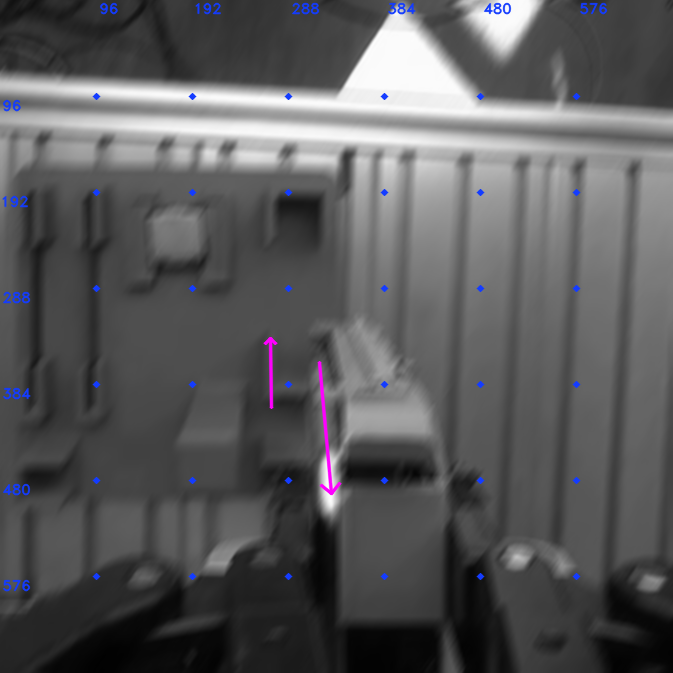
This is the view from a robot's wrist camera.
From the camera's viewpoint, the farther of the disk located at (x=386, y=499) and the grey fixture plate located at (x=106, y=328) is the grey fixture plate.
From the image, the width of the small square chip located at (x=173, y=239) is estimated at 3.4 cm.
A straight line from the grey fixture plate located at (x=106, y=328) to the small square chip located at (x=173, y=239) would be 7.4 cm long.
